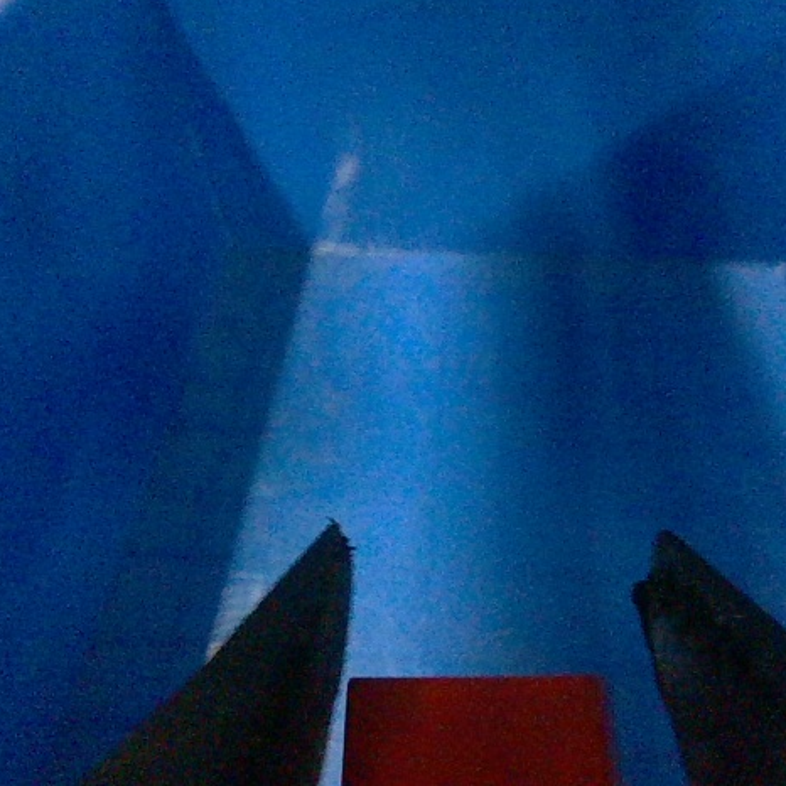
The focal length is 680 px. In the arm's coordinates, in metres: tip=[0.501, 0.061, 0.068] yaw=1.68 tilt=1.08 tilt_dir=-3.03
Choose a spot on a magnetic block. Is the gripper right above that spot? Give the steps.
Magnetic block: pixel (481, 729)
Going straight down, the gripper lands at: (466, 701)
Error right in the image: about -0.003 m
Error up in the image: about -0.025 m
Image right, in the arm's axes = (cos(yaw), sin(yaw)) = (cos(1.68), sin(1.68)) = (-0.109, 0.994)
Image up, in the arm's axes = (-sin(yaw), cos(yaw)) = (-0.994, -0.109)
Move = error right * image right + error up * image up = -0.003 * (-0.109, 0.994) + (-0.025) * (-0.994, -0.109) = (0.025, 0.000) m
New position = tip + move = (0.501, 0.061) + (0.025, 0.000) = (0.526, 0.061) m
Length of the move = sqrt(0.025^2 + 0.000^2) = 0.025 m
Lined up (within 0.02 m)? 0.025 >= 0.02, so no
